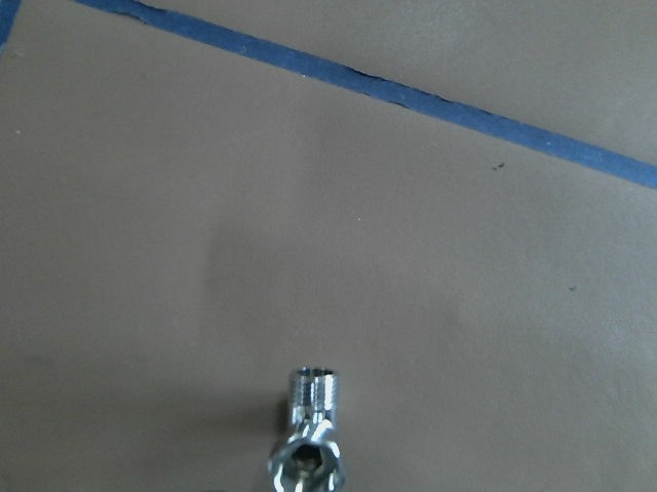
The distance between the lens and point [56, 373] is 219 mm.
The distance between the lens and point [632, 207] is 214 mm.
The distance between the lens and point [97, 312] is 219 mm.
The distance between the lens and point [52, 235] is 220 mm.
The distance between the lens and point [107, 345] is 219 mm.
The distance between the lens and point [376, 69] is 217 mm.
